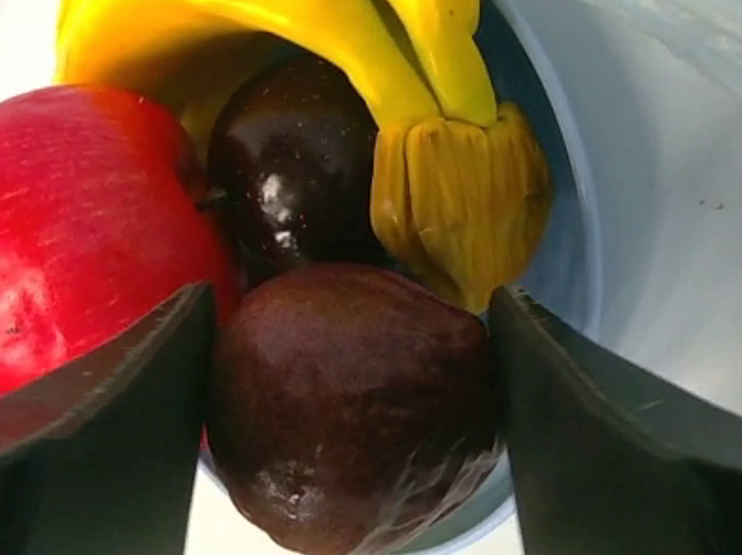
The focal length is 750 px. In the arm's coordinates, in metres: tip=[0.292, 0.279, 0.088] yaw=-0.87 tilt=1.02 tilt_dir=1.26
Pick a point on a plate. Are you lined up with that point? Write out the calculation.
Plate: pixel (559, 191)
Where the gripper would land if it went straight down: (346, 284)
Error right in the picture ≈ 0.020 m
Error up in the picture ≈ 0.016 m
Picture right, in the arm's axes = (cos(yaw), sin(yaw)) = (cos(-0.87), sin(-0.87)) = (0.645, -0.764)
Picture up, in the arm's axes = (-sin(yaw), cos(yaw)) = (0.764, 0.645)
Move = error right * picture right + error up * picture up = 0.020 * (0.645, -0.764) + 0.016 * (0.764, 0.645) = (0.025, -0.005) m
Target = tip + move = (0.292, 0.279) + (0.025, -0.005) = (0.317, 0.274) m
Length of the move = sqrt(0.025^2 + (-0.005)^2) = 0.025 m
Lined up (within 0.02 m)? 0.025 >= 0.02, so no
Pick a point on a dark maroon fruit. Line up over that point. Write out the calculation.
Dark maroon fruit: pixel (352, 408)
Where the gripper would land if it went straight down: (346, 284)
Error right in the picture ≈ 0.023 m
Error up in the picture ≈ -0.013 m
Picture right, in the arm's axes = (cos(yaw), sin(yaw)) = (cos(-0.87), sin(-0.87)) = (0.645, -0.764)
Picture up, in the arm's axes = (-sin(yaw), cos(yaw)) = (0.764, 0.645)
Move = error right * picture right + error up * picture up = 0.023 * (0.645, -0.764) + (-0.013) * (0.764, 0.645) = (0.005, -0.026) m
Target = tip + move = (0.292, 0.279) + (0.005, -0.026) = (0.297, 0.253) m
Length of the move = sqrt(0.005^2 + (-0.026)^2) = 0.026 m
Already lined up (within 0.02 m)? 0.026 >= 0.02, so no
